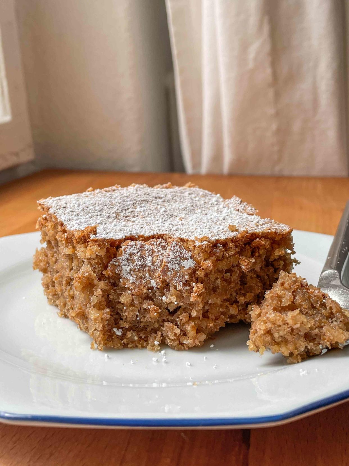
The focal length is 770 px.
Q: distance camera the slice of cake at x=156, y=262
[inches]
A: ~9.8 inches
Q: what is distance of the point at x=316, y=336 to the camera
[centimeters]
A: ~22.7 centimeters
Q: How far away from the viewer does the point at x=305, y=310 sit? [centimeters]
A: ~22.9 centimeters
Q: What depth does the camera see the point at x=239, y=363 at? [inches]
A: ~9.3 inches
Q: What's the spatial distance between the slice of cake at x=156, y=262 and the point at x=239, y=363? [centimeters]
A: ~4.2 centimeters
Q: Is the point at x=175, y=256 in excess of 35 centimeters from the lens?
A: no
